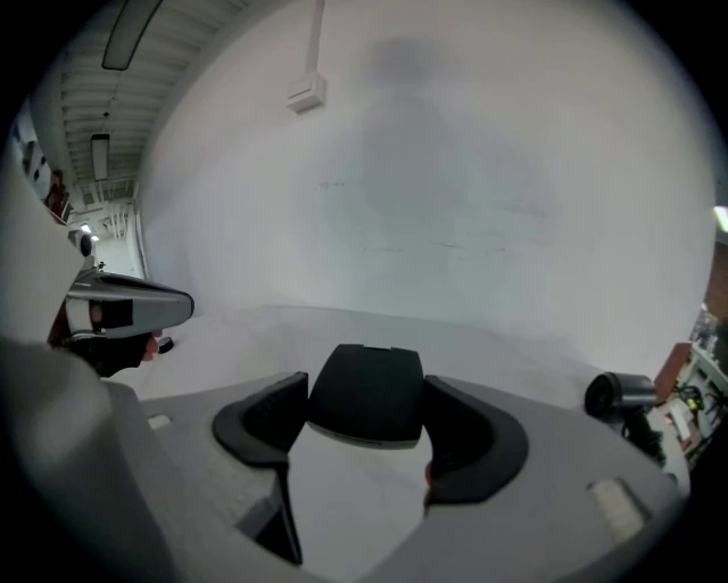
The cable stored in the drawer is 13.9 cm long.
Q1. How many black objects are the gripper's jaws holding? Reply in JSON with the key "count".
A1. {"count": 1}

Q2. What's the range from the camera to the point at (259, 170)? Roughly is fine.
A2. Approximately 40 centimeters.

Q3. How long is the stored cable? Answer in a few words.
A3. 13.9 cm

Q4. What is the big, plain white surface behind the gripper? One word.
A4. wall

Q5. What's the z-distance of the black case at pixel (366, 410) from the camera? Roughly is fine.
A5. Somewhere near 10 centimeters.

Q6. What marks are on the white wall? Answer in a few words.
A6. faint dark scuff marks

